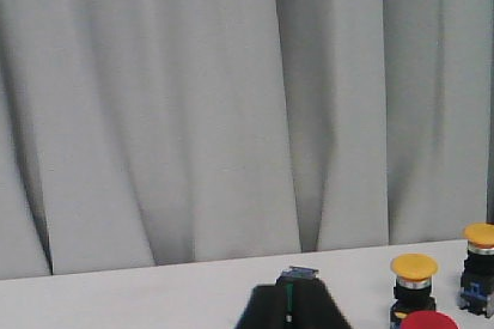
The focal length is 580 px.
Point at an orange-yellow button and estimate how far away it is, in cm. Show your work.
Location: (415, 267)
Edges: (391, 267), (437, 267)
Span in the image = 437 - 391 = 46 px
True span ~ 3.6 cm
Depth = focal length * true span / span in the image = 580 * 3.6 / 46 = 45.4 cm
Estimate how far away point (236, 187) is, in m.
0.646
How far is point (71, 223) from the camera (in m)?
0.639
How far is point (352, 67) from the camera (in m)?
0.597
